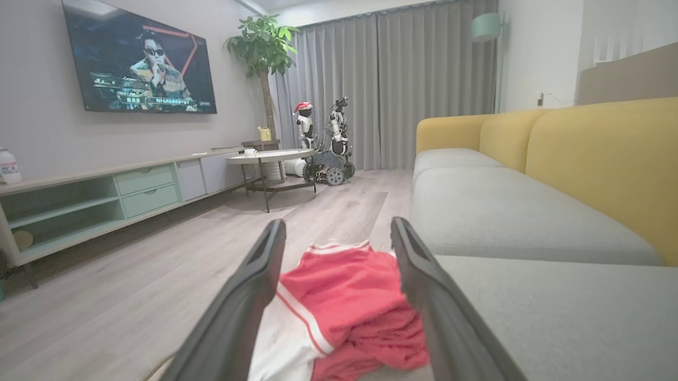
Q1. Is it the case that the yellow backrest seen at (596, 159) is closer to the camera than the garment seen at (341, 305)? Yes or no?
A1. no

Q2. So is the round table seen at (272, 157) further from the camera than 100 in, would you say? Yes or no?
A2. no

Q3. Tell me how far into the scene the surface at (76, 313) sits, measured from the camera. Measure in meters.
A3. Its depth is about 0.982 m.

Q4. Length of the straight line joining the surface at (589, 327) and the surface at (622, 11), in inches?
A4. My estimate is 81.5 in.

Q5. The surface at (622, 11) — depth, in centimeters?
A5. It's 142.3 cm away.

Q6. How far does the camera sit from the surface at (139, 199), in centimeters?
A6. 169.6 cm, roughly.

